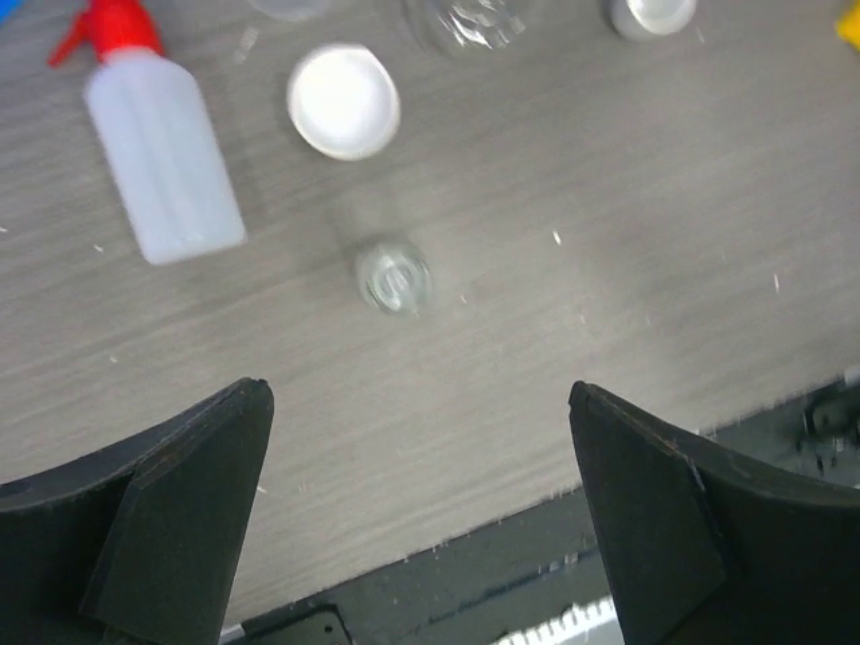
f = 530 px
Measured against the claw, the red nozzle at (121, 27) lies left.
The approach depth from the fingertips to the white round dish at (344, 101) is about 9 inches.
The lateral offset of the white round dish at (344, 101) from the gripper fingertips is 2 inches to the left.
